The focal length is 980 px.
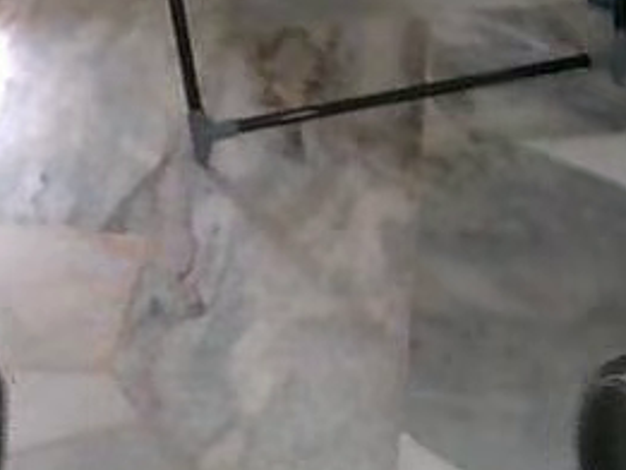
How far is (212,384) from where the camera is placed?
948 millimetres

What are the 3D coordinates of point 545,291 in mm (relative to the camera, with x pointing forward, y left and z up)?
(1032, -243, -62)

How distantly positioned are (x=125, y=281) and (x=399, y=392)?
0.326m

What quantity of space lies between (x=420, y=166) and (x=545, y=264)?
205mm

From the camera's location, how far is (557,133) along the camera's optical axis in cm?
122.7

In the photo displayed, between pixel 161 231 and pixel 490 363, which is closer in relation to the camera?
pixel 490 363

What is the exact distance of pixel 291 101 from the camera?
4.233ft

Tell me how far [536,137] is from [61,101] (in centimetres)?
61.3

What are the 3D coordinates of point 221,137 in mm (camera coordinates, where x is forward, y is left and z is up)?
(1197, 112, 115)

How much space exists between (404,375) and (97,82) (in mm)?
634

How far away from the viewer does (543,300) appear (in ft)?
3.359

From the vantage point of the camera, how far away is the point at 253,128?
1.202 m

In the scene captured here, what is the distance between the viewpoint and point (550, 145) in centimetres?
120.8

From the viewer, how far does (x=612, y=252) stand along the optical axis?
107.4cm

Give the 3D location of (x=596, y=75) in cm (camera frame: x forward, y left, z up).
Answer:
(131.2, -36.5, 20.2)

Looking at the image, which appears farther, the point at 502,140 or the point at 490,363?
the point at 502,140

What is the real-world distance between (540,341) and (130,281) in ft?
1.433

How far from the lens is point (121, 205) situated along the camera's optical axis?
1.144 m

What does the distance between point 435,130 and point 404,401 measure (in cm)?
42.3

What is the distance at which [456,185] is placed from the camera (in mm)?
1156
